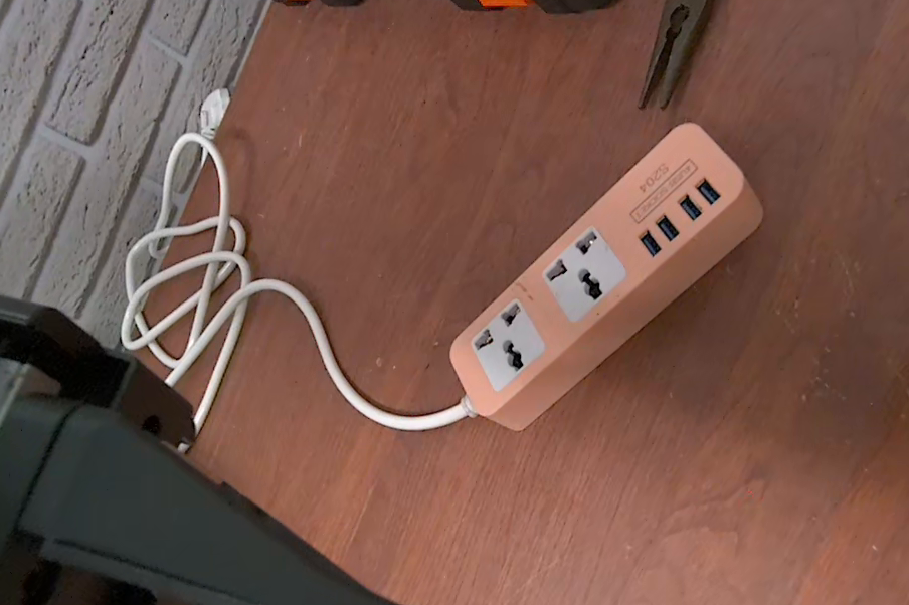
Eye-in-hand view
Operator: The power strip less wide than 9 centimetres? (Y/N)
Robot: Y
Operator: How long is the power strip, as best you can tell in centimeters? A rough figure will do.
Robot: I make the power strip about 16 centimetres.
